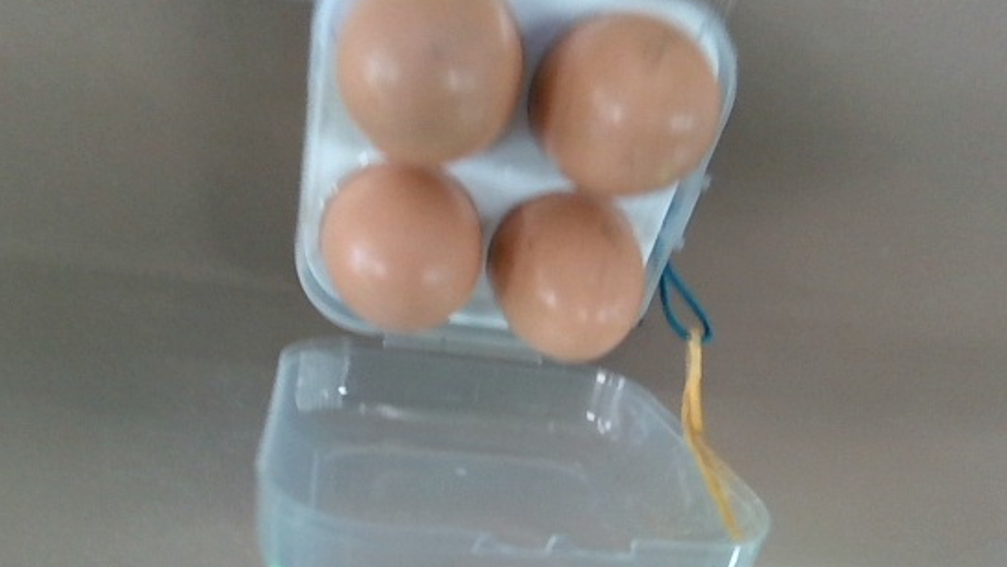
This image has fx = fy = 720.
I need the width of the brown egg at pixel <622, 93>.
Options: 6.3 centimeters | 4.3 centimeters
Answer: 4.3 centimeters
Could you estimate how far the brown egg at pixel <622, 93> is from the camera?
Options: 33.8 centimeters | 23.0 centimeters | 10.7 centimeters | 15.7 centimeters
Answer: 15.7 centimeters
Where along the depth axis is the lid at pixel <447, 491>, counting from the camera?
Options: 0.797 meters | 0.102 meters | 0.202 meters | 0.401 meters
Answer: 0.202 meters
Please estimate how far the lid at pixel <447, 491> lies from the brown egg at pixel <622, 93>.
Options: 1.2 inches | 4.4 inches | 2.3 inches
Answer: 4.4 inches
